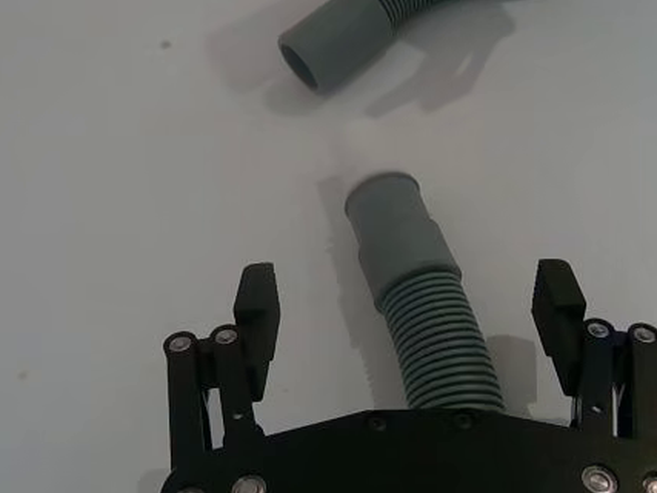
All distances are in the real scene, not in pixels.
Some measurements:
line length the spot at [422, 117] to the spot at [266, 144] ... 0.061 meters
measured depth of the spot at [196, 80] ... 0.262 meters
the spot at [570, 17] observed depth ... 0.251 meters
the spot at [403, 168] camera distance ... 0.218 meters
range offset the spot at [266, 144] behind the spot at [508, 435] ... 0.128 meters
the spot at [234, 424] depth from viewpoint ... 0.124 meters
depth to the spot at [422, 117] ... 0.233 meters
